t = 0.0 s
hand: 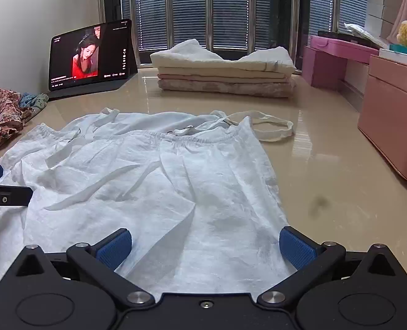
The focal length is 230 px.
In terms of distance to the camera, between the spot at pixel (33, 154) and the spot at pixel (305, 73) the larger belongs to the spot at pixel (305, 73).
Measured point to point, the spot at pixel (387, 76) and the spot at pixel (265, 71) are 0.223 metres apart.
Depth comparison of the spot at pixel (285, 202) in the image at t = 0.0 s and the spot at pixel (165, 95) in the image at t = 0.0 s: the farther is the spot at pixel (165, 95) in the image at t = 0.0 s.
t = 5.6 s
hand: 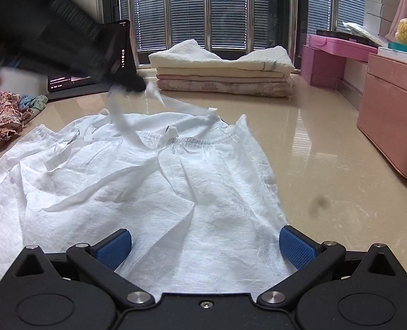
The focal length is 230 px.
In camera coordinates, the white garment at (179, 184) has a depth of 0.183 metres.
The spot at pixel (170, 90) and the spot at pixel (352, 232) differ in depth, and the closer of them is the spot at pixel (352, 232).
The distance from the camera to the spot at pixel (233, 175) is 0.187 metres.
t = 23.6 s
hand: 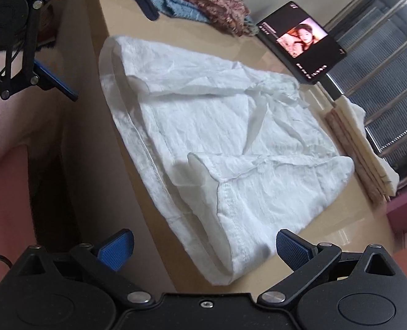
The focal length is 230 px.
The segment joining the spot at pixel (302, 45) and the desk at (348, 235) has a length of 0.648 metres.
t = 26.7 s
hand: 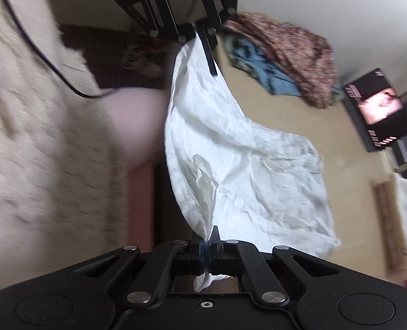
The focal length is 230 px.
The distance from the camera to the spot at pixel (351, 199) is 0.461 metres.
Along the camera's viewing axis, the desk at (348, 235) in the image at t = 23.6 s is 0.276 metres out.
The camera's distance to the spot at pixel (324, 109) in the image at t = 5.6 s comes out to 0.374 metres.
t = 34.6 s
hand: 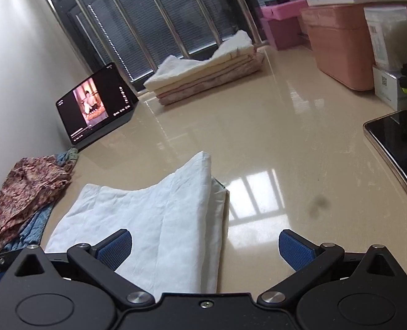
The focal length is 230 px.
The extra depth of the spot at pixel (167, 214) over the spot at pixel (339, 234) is 0.068 metres.
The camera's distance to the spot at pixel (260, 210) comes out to 0.202 metres.
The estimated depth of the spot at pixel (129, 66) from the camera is 0.843 metres.
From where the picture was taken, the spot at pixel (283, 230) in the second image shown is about 0.126 metres away.
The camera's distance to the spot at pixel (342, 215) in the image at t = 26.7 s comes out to 0.421 metres.
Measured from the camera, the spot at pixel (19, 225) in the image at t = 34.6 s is 0.380 metres away.
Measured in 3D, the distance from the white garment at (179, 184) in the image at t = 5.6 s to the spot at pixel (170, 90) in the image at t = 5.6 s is 0.328 metres.
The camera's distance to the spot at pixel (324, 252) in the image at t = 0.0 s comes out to 0.075 metres.
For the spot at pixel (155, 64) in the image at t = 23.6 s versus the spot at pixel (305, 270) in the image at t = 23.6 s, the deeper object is the spot at pixel (155, 64) in the image at t = 23.6 s.
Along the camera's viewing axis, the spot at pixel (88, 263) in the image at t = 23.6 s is 0.067 metres out.
